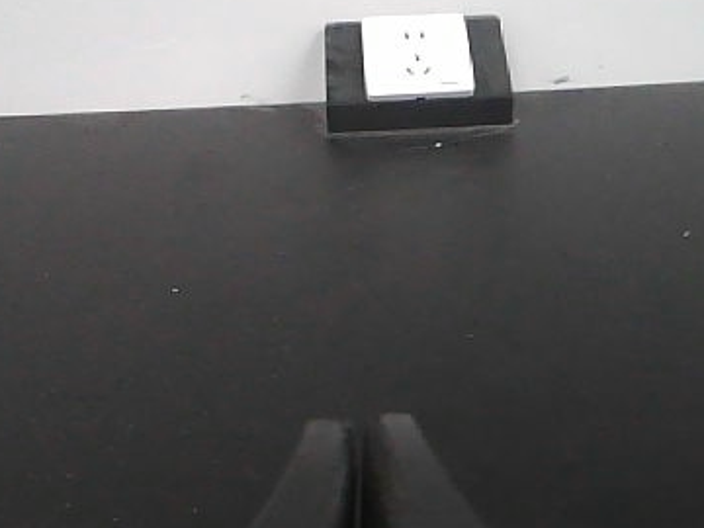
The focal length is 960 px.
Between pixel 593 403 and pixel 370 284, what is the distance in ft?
0.484

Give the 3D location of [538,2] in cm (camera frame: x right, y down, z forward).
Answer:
(15.8, -22.1, 80.9)

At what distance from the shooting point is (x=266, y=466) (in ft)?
1.234

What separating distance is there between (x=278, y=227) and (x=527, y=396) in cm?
22.3

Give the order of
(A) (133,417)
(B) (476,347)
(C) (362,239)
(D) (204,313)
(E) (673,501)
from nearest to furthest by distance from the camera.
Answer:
(E) (673,501) < (A) (133,417) < (B) (476,347) < (D) (204,313) < (C) (362,239)

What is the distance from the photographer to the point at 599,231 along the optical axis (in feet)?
1.856

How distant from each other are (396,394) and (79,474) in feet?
0.440

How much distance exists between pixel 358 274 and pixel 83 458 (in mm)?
191

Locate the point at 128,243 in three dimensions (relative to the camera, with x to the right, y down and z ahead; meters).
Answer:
(-0.132, -0.012, 0.571)

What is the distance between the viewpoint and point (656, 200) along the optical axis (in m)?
0.606

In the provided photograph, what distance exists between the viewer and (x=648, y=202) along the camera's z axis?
0.603 meters

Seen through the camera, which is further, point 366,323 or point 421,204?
point 421,204

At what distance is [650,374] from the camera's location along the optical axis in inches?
16.84

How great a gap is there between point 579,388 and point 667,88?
19.01 inches

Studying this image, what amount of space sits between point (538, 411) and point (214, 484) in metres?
0.137

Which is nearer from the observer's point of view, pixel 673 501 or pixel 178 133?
pixel 673 501

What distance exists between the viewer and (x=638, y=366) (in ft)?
1.421

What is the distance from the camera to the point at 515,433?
0.391 m

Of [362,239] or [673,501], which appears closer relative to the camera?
[673,501]

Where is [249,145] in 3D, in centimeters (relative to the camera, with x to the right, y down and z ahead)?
(-7.8, -9.0, 72.8)

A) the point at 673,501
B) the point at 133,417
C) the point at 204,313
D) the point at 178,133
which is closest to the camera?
the point at 673,501

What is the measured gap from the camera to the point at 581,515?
34.6cm

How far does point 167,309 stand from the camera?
49.5 cm
